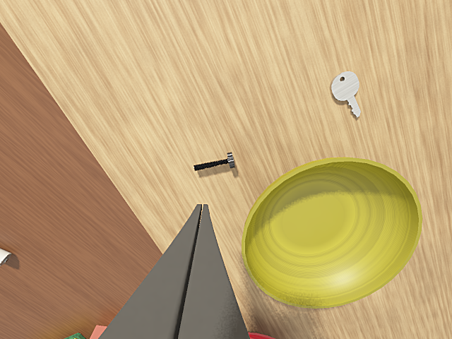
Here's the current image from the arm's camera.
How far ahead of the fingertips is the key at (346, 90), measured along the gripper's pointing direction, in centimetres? Estimated 8.6 cm.
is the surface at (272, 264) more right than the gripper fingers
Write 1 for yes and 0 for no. 1
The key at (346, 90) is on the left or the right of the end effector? Confirmed: right.
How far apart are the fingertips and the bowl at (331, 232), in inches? I estimate 6.7 in.
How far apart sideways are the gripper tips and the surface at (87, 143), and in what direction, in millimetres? Looks like 110 mm left.
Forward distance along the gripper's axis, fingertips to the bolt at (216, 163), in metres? Approximately 0.077 m.
